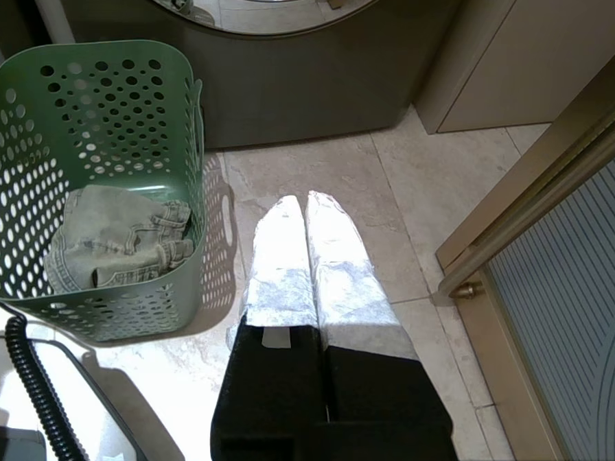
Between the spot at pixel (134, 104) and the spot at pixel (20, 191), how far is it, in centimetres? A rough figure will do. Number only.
24
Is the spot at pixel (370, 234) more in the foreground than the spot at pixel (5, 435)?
No.
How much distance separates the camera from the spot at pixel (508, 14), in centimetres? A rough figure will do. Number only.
77
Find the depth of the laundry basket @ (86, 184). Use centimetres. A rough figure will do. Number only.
81
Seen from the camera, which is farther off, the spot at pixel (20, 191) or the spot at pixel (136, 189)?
spot at pixel (136, 189)
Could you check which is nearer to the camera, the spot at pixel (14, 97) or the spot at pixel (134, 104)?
spot at pixel (14, 97)
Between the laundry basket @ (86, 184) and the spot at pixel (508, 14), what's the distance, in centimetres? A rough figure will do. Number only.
81
